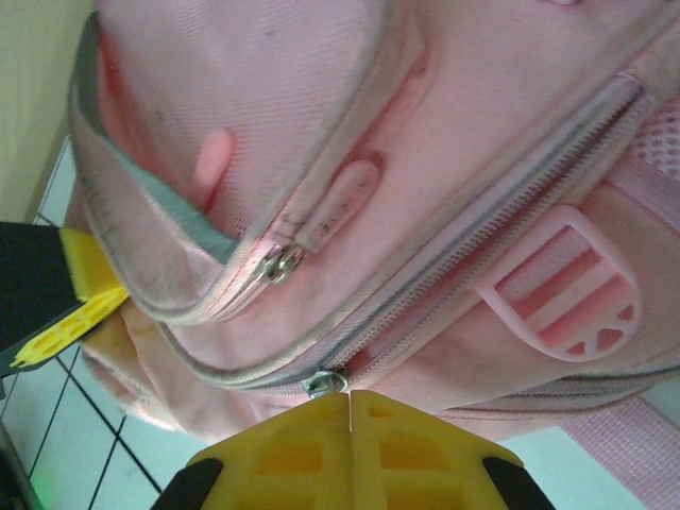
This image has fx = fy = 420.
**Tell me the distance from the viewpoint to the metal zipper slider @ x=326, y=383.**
roughly 12 centimetres

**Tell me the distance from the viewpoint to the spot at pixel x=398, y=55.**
roughly 12 centimetres

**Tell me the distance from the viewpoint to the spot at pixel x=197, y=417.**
roughly 18 centimetres

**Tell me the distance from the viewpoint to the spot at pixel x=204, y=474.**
roughly 6 centimetres

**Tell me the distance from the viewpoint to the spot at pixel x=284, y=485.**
roughly 6 centimetres

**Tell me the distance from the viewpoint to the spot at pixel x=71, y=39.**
roughly 52 centimetres

